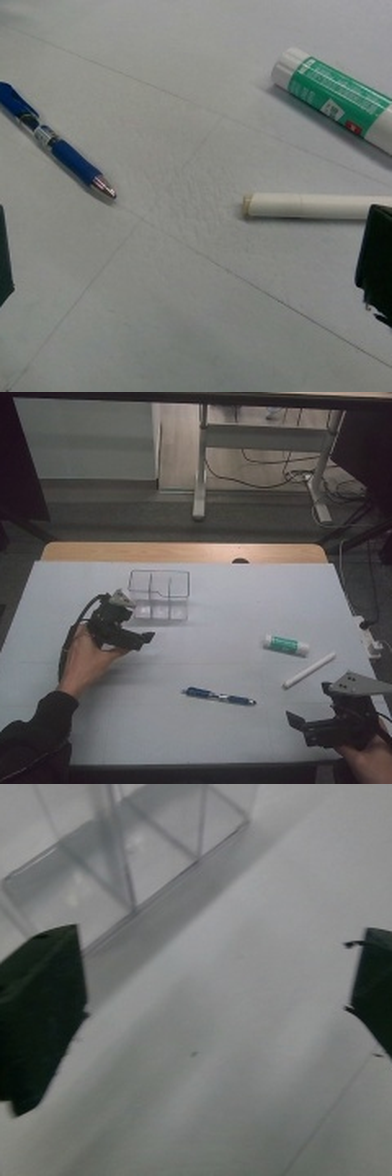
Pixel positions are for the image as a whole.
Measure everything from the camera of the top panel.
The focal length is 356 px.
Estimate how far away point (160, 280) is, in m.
0.183
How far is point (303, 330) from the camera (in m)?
0.165
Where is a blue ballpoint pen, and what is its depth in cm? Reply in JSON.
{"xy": [49, 141], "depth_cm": 22.7}
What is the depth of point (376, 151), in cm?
21.2
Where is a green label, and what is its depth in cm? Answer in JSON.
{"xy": [351, 100], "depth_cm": 20.6}
